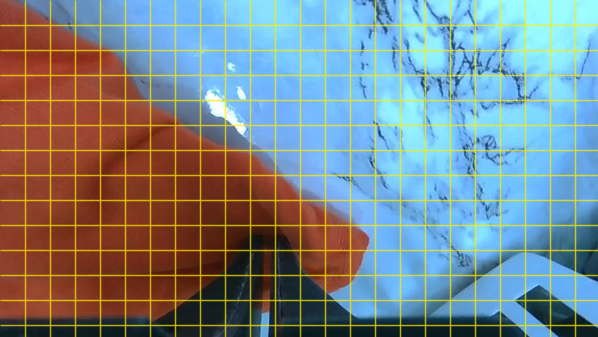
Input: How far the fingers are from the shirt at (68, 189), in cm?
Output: approximately 6.6 cm
